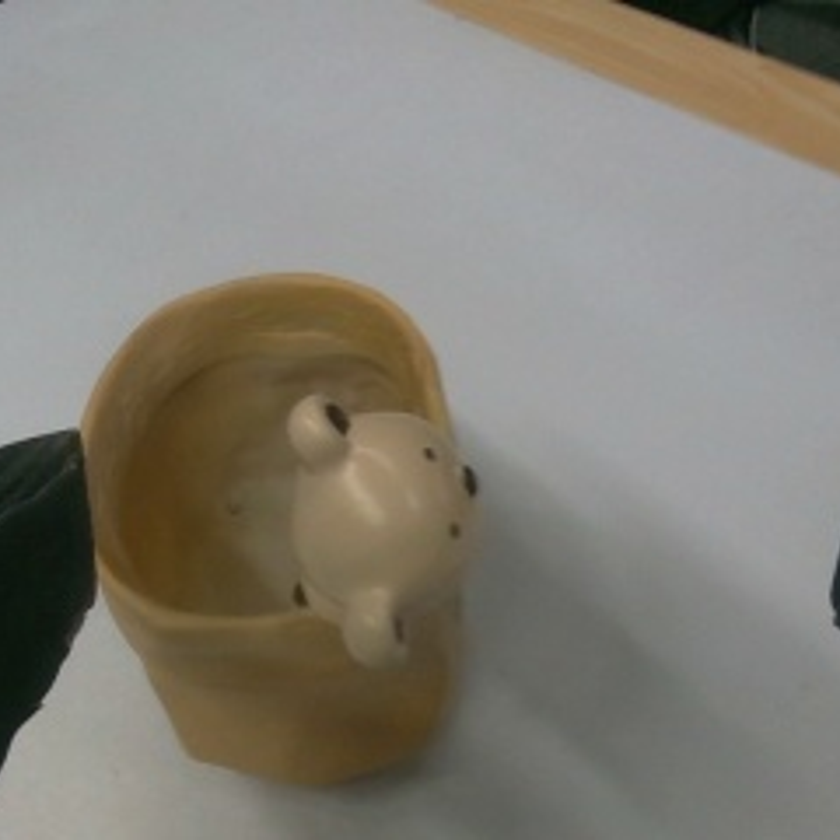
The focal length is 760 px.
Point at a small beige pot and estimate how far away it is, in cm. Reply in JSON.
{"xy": [288, 715], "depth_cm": 13.8}
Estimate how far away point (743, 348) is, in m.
0.24
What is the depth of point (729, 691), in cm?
18.0
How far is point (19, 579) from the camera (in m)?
0.07
